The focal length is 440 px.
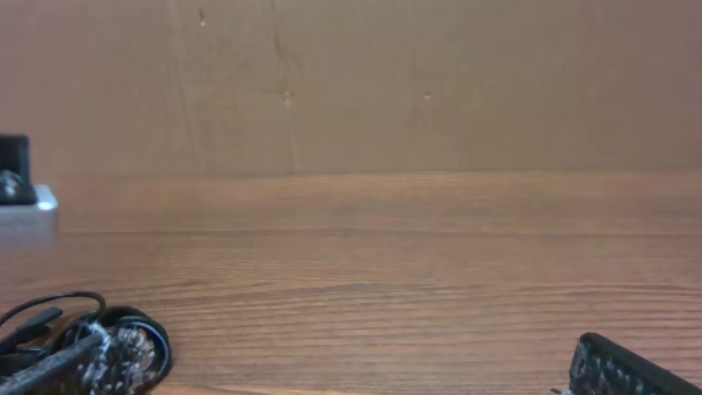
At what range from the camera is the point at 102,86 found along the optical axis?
0.631 meters

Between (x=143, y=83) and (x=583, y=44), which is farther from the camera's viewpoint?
(x=143, y=83)

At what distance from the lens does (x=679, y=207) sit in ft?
1.620

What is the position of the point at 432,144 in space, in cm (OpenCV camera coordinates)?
(11.5, -7.4, 61.6)

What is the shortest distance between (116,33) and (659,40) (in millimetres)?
697

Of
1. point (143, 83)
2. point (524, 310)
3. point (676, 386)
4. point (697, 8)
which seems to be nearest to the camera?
point (676, 386)

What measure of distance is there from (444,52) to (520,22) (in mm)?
97

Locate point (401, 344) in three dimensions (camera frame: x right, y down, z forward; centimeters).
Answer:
(3.9, 11.3, 34.2)

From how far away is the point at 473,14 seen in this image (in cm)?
53.5

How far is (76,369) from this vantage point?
74 millimetres

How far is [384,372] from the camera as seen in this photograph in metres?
0.319

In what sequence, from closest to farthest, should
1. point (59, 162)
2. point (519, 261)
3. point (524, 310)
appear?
point (524, 310) → point (519, 261) → point (59, 162)

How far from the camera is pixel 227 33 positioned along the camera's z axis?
57.8 centimetres

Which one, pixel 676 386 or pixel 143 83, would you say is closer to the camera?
pixel 676 386

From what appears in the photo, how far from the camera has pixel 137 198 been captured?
62.0 cm

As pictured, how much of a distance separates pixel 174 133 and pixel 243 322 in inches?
14.94

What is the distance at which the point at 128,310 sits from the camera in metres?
0.347

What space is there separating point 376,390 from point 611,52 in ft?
1.625

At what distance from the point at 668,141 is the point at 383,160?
383 mm

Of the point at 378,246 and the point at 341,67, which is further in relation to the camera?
the point at 341,67

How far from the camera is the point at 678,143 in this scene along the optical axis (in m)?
0.576

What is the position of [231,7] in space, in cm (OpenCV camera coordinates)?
(-15.3, -24.4, 56.3)

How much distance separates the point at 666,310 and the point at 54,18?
0.775 metres
